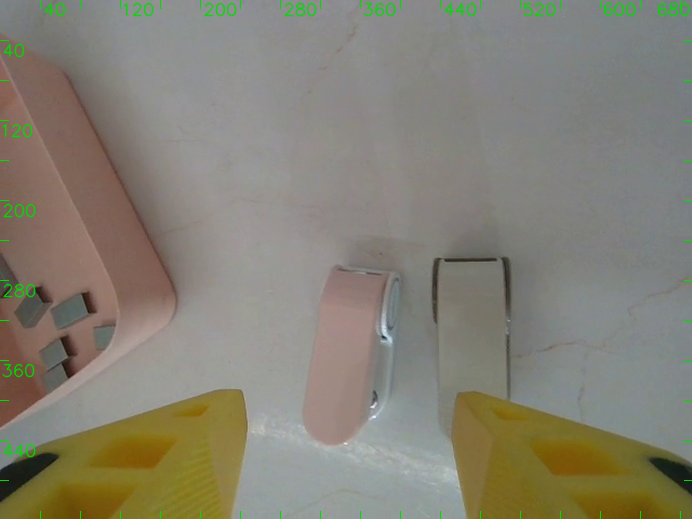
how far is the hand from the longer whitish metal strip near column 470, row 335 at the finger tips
Around 6.0 centimetres.
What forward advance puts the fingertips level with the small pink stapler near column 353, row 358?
Around 4.9 centimetres.
